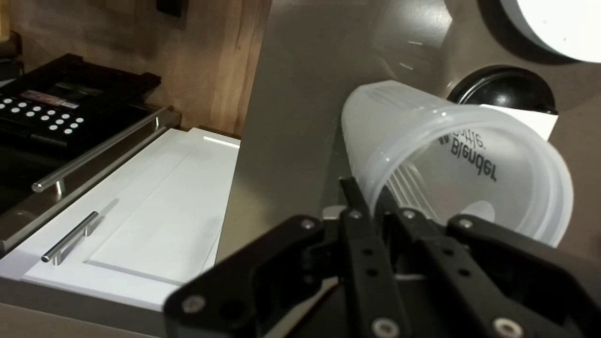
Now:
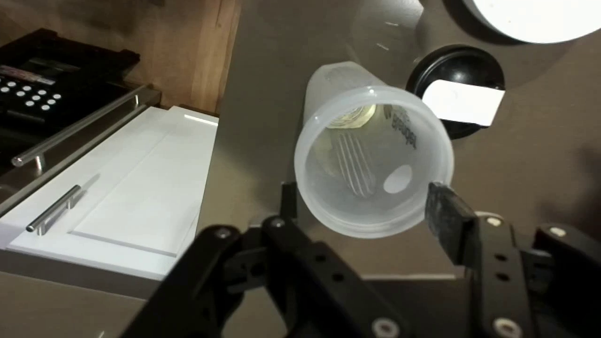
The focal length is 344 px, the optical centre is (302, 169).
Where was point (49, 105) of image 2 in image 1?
[71, 129]
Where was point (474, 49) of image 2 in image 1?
[520, 69]
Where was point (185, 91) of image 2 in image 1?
[205, 112]
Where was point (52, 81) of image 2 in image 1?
[76, 105]
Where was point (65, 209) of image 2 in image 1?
[82, 236]
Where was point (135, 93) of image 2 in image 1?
[156, 115]
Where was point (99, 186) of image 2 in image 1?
[117, 211]
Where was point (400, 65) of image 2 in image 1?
[433, 90]
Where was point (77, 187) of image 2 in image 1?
[94, 213]
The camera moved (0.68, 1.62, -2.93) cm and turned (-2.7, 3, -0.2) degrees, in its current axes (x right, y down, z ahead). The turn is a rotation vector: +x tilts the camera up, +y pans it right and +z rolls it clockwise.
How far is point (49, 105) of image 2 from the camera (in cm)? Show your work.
In image 1: (71, 129)
Lens distortion: small
With the camera's turn undone = (71, 129) rotated by (2.7, -3, 0.2) degrees = (42, 110)
Shift in x = 42 - 49 = -7 px, too small to triangulate
Estimated depth ~ 86.7 cm
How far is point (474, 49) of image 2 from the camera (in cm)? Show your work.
In image 1: (520, 69)
Lens distortion: small
With the camera's turn undone = (520, 69) rotated by (2.7, -3, 0.2) degrees = (499, 55)
Shift in x = 499 - 474 = 25 px
Pixels from centre = 499 - 302 = 197 px
Depth = (focal length * move right - pixels from centre * move ahead) / shift = (344 * 0.68 - 197 * (-2.93)) / 25 = (233.92 - (-577.21)) / 25 = 811.13 / 25 = 32.4 cm
